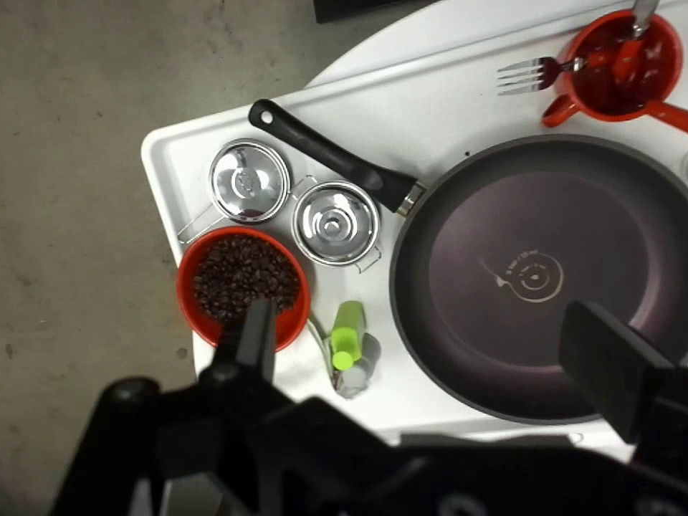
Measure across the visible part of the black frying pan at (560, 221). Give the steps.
Physical span ≈ 27.7 cm
Opposite edges: (462, 400), (490, 148)
Apparent span = √((490 - 462)² + (400 - 148)²) = 254 px
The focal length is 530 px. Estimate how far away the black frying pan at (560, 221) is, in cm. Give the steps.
Distance = focal length × physical span / apparent span = 530 × 27.7 / 254 = 57.8 cm
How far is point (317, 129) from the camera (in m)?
0.593
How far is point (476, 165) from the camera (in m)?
0.534
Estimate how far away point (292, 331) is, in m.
0.620
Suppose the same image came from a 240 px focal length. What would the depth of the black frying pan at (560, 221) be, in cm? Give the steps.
Distance = focal length × physical span / apparent span = 240 × 27.7 / 254 = 26.2 cm
